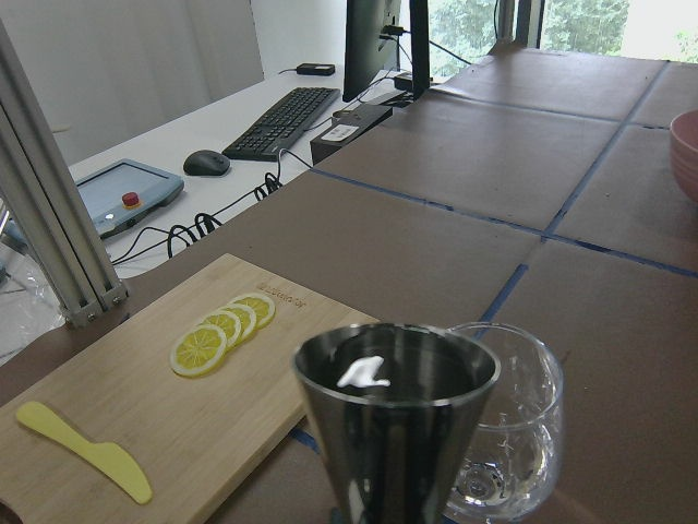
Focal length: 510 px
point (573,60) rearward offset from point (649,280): 0.644m.
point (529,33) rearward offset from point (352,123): 0.307m.
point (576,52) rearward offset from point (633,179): 0.515m.
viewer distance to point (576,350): 0.488m.
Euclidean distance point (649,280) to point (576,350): 0.148m.
